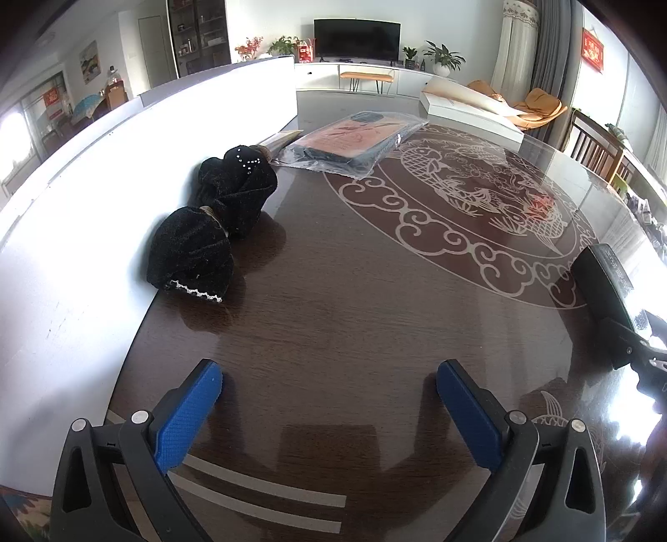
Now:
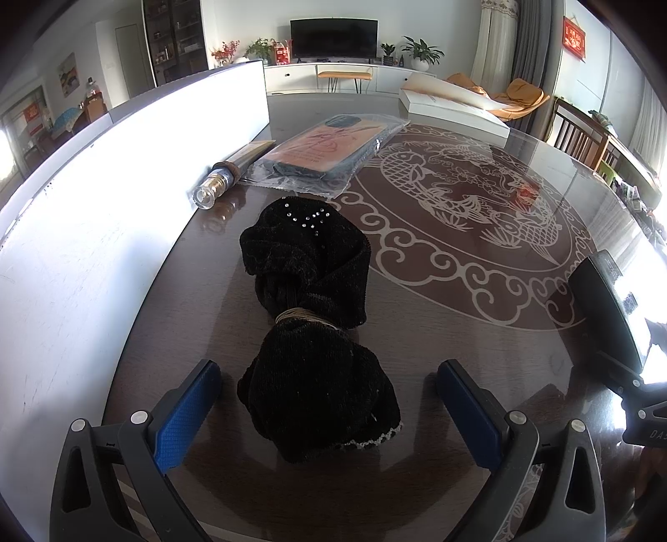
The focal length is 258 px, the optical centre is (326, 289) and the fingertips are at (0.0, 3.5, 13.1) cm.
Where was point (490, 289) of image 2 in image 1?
[496, 265]
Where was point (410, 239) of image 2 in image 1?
[426, 219]
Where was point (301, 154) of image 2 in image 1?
[329, 142]
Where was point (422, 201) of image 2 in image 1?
[438, 190]
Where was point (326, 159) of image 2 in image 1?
[352, 147]
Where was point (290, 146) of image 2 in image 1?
[319, 135]
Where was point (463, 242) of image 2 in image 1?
[473, 225]
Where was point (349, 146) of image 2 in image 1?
[373, 138]
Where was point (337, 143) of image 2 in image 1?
[361, 135]
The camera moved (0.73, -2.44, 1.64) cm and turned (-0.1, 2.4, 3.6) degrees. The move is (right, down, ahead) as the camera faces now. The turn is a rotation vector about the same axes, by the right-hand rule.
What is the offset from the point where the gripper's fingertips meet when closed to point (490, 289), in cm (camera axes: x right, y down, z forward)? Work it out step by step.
Same point in image 1: (496, 265)
Lens distortion: too large to triangulate
Estimated depth ~ 14.3 cm
Right of the camera ~ 10.6 cm
Down from the camera ~ 0.0 cm
Offset = (right, down, depth) - fingertips = (10.6, 0.0, 14.3) - (0.0, 3.5, 13.1) = (10.6, -3.5, 1.2) cm
Would closing now pinch that exact spot? no
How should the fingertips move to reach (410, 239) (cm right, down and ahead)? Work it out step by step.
Same point in image 1: (426, 219)
Lens distortion: too large to triangulate
Estimated depth ~ 16.7 cm
Right of the camera ~ 5.7 cm
Down from the camera ~ -3.4 cm
Offset = (right, down, depth) - fingertips = (5.7, -3.4, 16.7) - (0.0, 3.5, 13.1) = (5.7, -6.9, 3.6) cm
Would closing now pinch that exact spot? no
